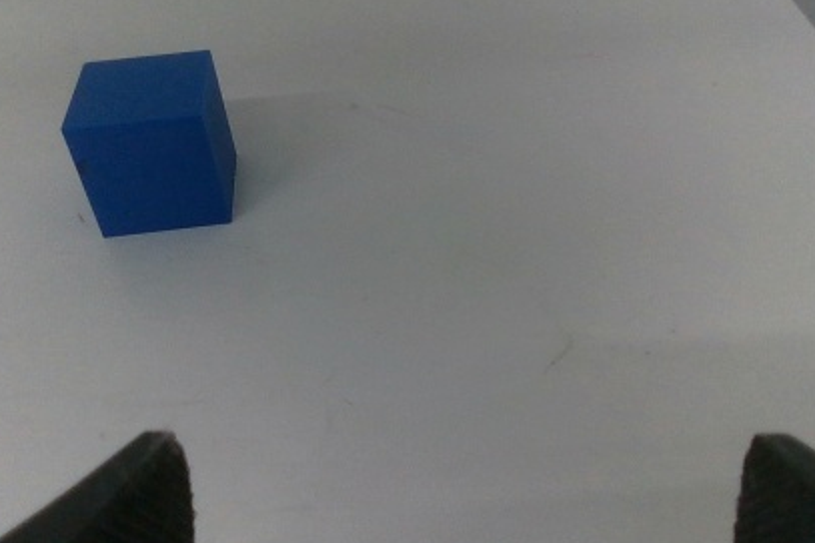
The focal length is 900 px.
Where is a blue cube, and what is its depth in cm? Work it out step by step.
Position in the image: (145, 125)
Edge pixels: (139, 58), (159, 230)
Span in the image = sqrt((159 - 139)^2 + (230 - 58)^2) = 173 px
Actual span ≈ 7.0 cm
Distance from the camera = focal length * actual span / span in the image = 900 * 7.0 / 173 = 36.4 cm
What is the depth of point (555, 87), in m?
0.436
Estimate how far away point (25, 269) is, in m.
0.356
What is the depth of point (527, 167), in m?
0.388
